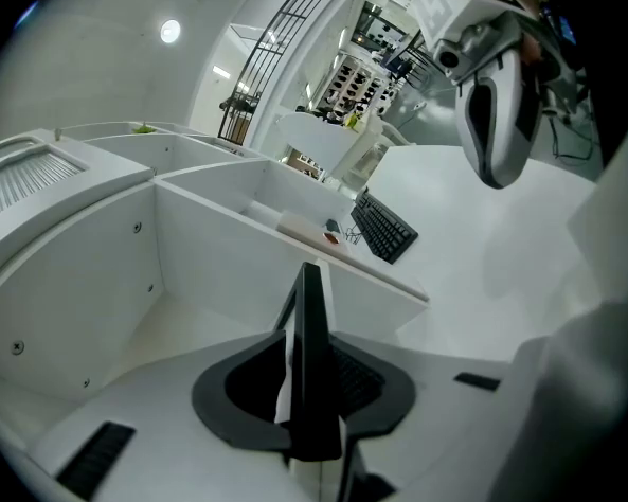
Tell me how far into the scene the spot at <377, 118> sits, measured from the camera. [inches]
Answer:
Roughly 55.3 inches from the viewpoint.
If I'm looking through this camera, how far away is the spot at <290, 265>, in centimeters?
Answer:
That's 20.6 centimeters.
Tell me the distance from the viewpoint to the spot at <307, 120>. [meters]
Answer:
I'd estimate 1.421 meters.
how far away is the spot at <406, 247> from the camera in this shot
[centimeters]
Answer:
Looks like 39.5 centimeters.
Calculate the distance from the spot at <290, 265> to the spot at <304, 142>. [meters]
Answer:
It's about 2.022 meters.
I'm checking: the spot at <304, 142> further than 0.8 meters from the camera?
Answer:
yes
